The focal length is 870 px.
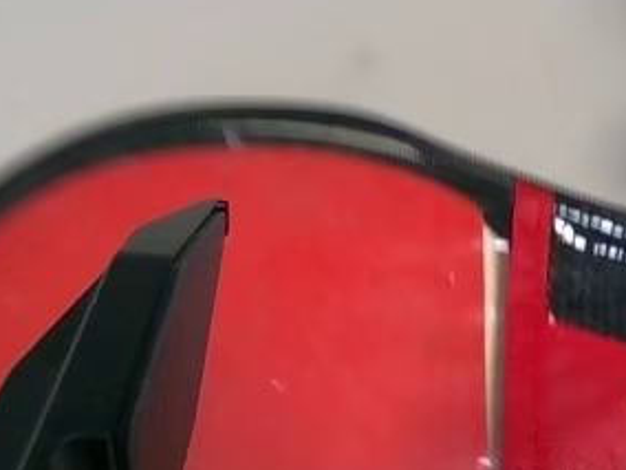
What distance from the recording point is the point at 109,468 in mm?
82

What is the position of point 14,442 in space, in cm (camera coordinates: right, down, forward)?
(-2.6, 1.8, 8.0)

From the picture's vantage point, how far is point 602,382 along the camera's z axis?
17.2 centimetres

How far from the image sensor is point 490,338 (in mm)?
186

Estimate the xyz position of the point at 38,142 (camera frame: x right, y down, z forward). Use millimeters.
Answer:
(-82, -28, 272)

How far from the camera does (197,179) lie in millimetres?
229

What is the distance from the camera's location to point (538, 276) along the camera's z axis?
191 millimetres

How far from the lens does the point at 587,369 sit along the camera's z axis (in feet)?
0.57

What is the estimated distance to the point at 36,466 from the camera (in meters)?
0.08

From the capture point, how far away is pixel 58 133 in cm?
27.4

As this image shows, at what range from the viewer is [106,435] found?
80 millimetres
